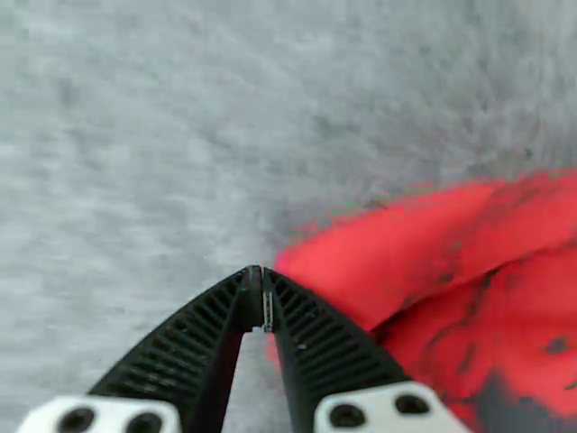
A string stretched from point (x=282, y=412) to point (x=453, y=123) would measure 4.9 inches.
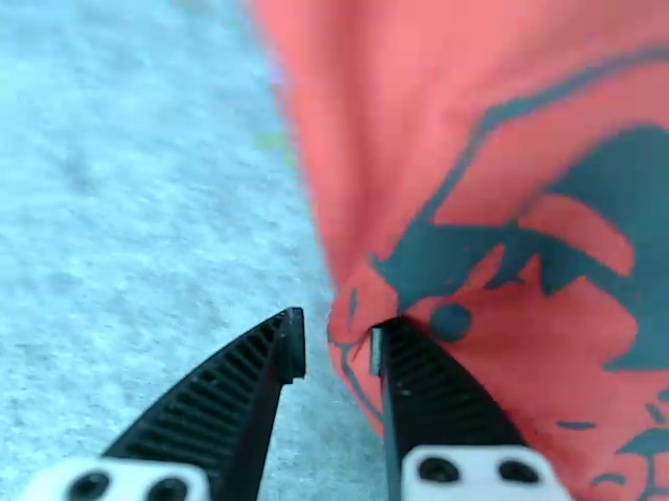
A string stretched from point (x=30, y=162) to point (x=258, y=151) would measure 2.4 inches.
